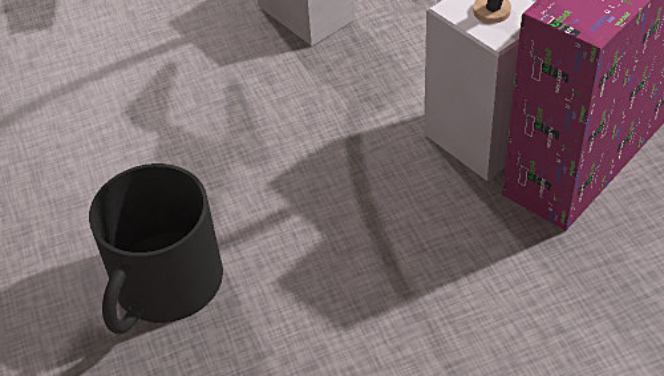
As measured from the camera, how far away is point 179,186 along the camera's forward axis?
0.776 m

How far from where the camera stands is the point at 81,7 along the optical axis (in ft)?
3.370

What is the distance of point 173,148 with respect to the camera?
0.891 metres

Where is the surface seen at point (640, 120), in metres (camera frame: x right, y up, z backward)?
(0.243, 0.053, -0.819)

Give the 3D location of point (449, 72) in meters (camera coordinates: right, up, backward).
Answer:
(0.091, 0.090, -0.802)

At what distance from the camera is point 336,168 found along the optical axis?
0.866 m

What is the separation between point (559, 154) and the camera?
0.758 metres

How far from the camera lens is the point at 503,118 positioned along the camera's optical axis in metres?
0.803

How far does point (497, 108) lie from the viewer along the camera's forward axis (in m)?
0.786

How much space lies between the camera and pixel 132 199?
783 mm

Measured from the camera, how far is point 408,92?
0.921 m

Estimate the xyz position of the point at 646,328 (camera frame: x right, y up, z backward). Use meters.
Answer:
(0.225, -0.101, -0.749)
